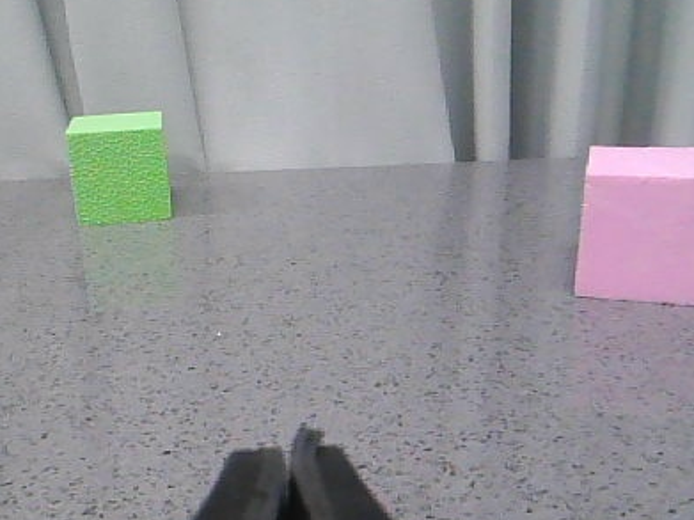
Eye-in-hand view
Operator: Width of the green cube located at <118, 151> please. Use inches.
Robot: 2.3 inches.
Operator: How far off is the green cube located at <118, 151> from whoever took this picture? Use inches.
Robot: 21.7 inches.
